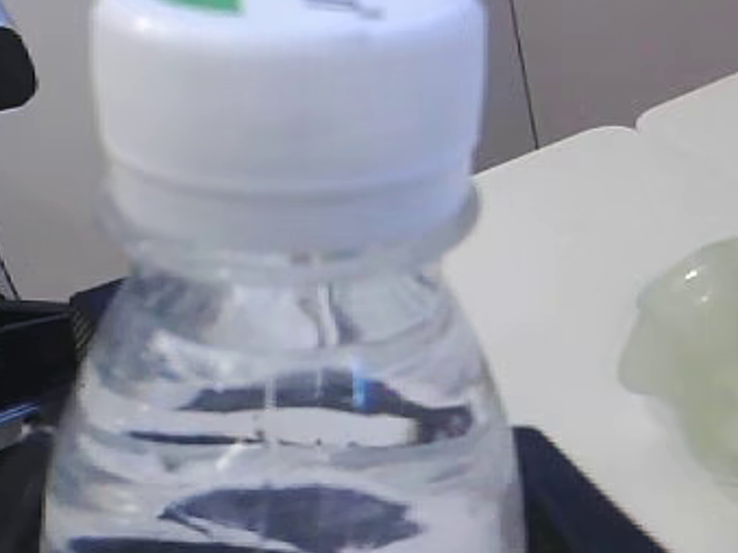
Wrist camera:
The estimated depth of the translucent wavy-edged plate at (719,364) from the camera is 607 mm.
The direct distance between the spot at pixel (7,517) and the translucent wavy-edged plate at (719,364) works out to 561 mm.
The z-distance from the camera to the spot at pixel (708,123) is 875 mm.
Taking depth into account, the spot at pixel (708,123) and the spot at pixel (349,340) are 835 mm apart.
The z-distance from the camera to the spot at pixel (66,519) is 97 mm.
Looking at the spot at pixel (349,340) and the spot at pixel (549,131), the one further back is the spot at pixel (549,131).
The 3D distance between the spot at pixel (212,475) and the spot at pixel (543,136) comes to 1510 mm.
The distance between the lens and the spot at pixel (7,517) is 94 mm.
